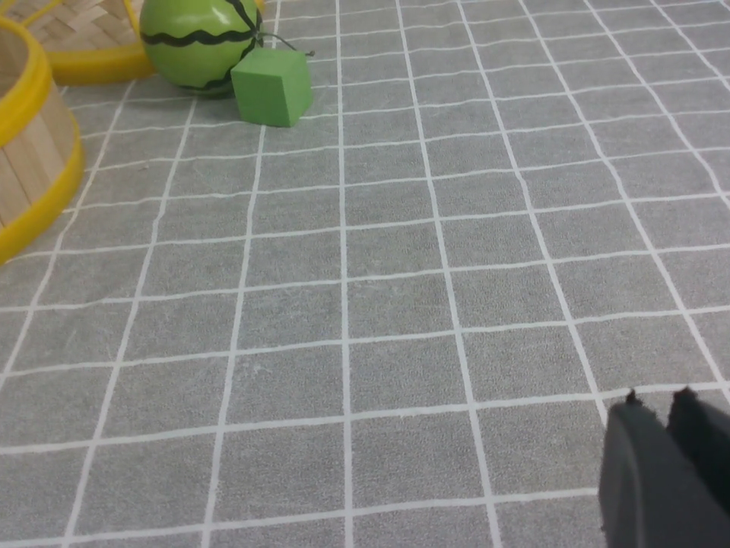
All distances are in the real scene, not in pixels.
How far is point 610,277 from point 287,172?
0.607 feet

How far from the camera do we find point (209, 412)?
269 millimetres

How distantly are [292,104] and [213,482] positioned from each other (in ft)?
0.821

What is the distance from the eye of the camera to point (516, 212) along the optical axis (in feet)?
1.124

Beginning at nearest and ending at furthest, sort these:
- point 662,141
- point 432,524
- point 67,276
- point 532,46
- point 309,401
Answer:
point 432,524 < point 309,401 < point 67,276 < point 662,141 < point 532,46

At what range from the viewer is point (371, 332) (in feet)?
0.957

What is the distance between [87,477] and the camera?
0.252 m

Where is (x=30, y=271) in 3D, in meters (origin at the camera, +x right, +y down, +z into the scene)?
(-0.164, -0.001, 0.344)

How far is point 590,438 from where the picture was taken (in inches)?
9.55

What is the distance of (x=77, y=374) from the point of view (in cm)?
29.0

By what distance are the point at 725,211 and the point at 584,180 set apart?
6.8 centimetres

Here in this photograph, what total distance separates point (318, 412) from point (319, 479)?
0.029 metres

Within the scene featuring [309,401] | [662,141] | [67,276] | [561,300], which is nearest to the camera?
[309,401]

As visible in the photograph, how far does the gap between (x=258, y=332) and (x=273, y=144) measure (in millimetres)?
155

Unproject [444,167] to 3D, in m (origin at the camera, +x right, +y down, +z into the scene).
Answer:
(0.044, -0.058, 0.379)

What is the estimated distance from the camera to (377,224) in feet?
1.139

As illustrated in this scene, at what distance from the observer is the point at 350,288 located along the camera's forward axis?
1.029ft

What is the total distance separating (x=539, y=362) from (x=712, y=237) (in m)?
0.114

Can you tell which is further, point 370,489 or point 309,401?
point 309,401

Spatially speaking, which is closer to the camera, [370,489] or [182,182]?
[370,489]

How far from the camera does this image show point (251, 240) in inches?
13.66

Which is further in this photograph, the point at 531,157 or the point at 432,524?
the point at 531,157

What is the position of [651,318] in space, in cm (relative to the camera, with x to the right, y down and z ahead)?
(11.8, 1.8, 28.2)
